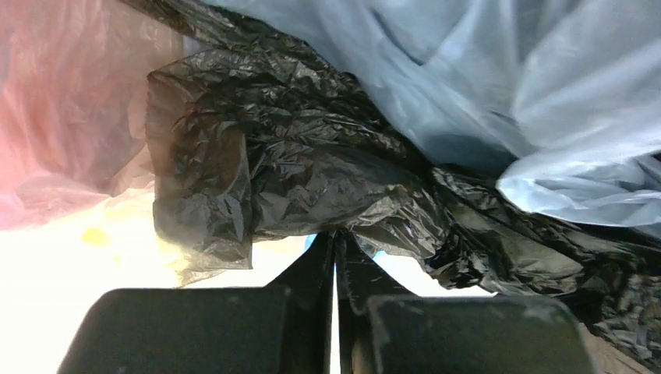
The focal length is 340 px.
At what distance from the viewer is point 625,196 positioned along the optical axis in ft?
0.345

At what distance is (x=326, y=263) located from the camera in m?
0.098

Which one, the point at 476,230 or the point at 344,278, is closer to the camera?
the point at 344,278

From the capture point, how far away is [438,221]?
0.138m

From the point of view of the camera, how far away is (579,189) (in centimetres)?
10.9

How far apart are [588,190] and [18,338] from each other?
22.7cm

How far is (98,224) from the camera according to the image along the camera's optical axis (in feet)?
0.473

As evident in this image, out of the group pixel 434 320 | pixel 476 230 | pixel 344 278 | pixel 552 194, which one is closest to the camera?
pixel 434 320

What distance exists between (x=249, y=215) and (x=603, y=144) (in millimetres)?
111

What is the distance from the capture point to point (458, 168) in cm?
13.1

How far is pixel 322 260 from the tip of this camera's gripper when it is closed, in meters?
0.049

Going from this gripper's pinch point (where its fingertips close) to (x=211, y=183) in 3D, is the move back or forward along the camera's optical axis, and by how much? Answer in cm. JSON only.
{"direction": "back", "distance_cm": 2.4}

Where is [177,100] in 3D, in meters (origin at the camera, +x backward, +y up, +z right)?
(-0.133, 0.034, -0.063)

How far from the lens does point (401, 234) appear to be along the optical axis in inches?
5.55

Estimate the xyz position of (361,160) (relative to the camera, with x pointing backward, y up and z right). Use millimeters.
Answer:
(-129, 10, 10)

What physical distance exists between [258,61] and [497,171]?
0.339ft

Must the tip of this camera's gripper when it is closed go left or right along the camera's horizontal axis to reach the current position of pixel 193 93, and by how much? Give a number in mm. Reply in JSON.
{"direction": "left", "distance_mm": 57}

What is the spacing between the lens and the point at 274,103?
13.5 centimetres

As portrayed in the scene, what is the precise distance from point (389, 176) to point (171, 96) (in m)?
0.092

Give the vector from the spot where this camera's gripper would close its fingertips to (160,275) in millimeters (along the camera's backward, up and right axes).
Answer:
(-23, -26, -90)

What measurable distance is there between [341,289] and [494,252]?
8.7 centimetres

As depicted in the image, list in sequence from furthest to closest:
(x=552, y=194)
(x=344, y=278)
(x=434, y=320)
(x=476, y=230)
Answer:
(x=476, y=230) > (x=552, y=194) > (x=344, y=278) > (x=434, y=320)

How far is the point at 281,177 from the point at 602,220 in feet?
0.363

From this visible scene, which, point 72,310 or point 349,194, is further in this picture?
point 72,310

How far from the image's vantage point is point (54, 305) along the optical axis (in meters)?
0.145

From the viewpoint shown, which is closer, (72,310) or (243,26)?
(243,26)

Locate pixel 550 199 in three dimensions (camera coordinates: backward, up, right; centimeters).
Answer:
(-10.9, -0.4, 7.0)
